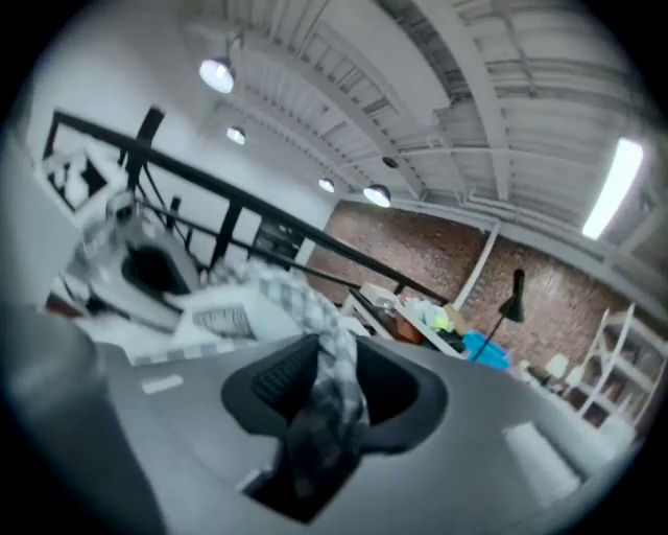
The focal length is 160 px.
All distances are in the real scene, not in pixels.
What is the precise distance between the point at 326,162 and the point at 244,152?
2.841m

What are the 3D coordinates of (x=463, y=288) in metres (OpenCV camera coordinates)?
(1.992, 0.445, 2.042)

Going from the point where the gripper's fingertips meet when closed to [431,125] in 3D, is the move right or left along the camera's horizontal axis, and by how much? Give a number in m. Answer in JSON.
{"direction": "right", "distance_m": 1.123}

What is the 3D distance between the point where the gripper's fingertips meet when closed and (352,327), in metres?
0.455

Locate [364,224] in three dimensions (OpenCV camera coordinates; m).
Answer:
(0.890, -1.122, 4.759)

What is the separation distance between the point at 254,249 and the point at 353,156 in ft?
13.575

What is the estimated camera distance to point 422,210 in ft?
10.562

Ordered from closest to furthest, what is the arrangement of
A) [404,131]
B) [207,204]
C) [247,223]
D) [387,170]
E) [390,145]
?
1. [404,131]
2. [390,145]
3. [387,170]
4. [207,204]
5. [247,223]

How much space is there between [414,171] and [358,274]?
2851 millimetres

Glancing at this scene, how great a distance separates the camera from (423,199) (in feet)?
10.788

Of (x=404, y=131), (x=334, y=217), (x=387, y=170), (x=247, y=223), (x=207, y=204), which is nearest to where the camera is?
(x=404, y=131)

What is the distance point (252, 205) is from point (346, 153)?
4.151m

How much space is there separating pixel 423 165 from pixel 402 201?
112.2 centimetres

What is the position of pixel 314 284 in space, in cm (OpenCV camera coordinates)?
(-80.6, 92.0, 588.5)

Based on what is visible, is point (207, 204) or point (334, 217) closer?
point (207, 204)

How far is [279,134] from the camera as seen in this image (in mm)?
4407

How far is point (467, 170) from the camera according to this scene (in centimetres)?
187.9

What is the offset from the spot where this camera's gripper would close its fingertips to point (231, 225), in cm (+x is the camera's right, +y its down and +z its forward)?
(-46.1, -21.0, 51.4)

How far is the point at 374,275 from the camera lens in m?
3.797

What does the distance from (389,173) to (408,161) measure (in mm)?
886

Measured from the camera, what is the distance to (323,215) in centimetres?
639.5

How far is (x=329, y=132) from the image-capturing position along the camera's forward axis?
3.141 meters

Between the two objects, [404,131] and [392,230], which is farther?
[392,230]

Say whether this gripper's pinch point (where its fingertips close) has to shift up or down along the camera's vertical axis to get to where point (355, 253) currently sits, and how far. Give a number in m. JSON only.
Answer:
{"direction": "up", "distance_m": 0.098}

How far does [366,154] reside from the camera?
10.925 feet

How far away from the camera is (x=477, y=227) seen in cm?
218.4
